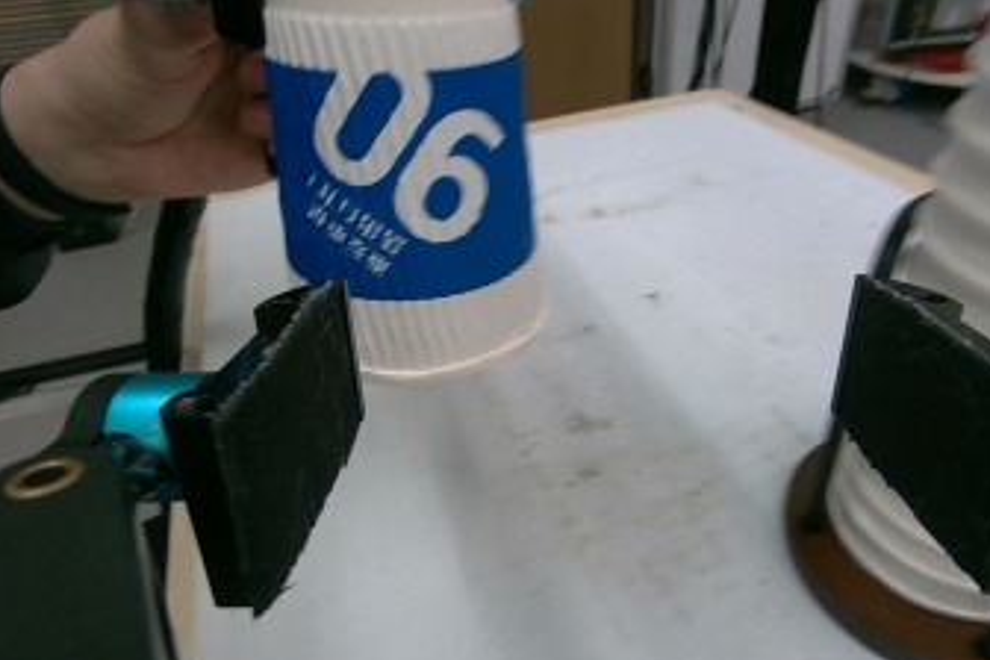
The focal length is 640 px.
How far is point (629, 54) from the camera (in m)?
1.920
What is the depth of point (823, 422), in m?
0.298
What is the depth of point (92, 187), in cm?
26.1
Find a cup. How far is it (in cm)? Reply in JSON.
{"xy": [393, 69], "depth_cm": 13.1}
